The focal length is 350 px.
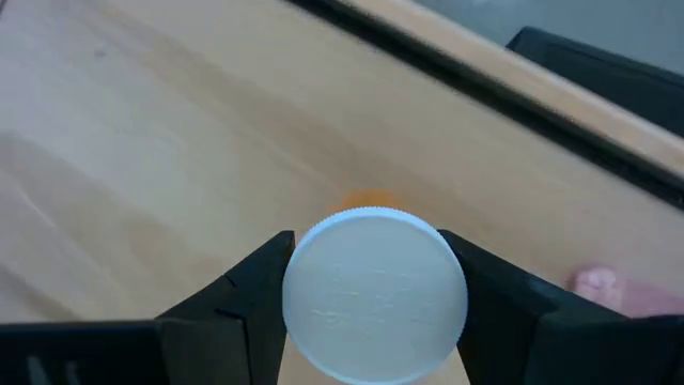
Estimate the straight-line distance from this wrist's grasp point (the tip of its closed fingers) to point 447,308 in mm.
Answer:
32

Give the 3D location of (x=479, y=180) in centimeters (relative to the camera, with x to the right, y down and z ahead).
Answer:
(6.3, -0.5, 15.5)

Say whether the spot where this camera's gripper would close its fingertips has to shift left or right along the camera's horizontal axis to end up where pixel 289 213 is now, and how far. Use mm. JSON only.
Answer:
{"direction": "left", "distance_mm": 35}

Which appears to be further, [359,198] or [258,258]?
[359,198]

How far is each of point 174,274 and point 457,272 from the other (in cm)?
14.9

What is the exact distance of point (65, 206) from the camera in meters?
0.18

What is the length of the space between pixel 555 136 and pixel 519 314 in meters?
0.12

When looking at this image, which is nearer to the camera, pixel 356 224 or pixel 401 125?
pixel 356 224

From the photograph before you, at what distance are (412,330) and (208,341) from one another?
0.05 meters

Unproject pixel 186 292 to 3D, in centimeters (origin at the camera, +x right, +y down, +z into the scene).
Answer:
(-7.9, 5.1, 17.6)

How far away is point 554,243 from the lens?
0.501 ft

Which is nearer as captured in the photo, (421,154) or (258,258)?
(258,258)

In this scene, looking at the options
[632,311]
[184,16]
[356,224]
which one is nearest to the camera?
[356,224]

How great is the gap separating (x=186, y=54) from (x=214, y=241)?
0.09m

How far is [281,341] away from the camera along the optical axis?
84 mm

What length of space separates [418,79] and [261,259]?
0.375 feet

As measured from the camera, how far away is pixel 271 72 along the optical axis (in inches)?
6.52

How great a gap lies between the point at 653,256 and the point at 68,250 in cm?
28.3

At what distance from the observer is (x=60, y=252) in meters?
0.18

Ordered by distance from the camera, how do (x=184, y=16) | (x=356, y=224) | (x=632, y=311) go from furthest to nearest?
(x=184, y=16) → (x=632, y=311) → (x=356, y=224)

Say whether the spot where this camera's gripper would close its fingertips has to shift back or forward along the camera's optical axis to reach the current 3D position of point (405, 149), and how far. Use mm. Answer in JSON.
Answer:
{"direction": "forward", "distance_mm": 50}

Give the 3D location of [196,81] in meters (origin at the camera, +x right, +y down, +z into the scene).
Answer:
(-0.072, -0.055, 0.171)

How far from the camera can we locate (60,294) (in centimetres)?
18.5

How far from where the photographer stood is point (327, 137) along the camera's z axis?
16.3cm

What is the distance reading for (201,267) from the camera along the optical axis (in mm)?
174

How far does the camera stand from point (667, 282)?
0.15 m

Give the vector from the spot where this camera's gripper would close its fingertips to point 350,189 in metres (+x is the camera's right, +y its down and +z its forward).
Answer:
(-0.006, -0.020, 0.054)
